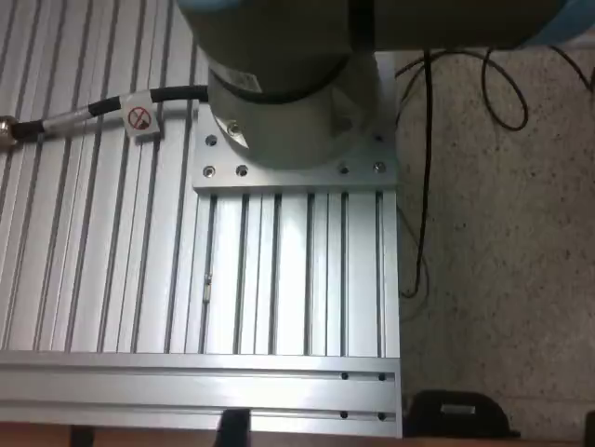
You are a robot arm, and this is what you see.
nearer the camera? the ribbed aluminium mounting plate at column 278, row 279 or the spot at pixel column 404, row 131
the ribbed aluminium mounting plate at column 278, row 279

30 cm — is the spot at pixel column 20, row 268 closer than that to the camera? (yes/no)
no

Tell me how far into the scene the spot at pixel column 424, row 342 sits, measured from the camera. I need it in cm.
~126.4 cm

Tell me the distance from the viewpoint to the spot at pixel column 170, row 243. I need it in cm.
~52.8 cm

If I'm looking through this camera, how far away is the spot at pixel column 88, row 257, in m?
~0.538 m

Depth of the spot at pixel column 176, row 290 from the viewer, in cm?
~51.6 cm

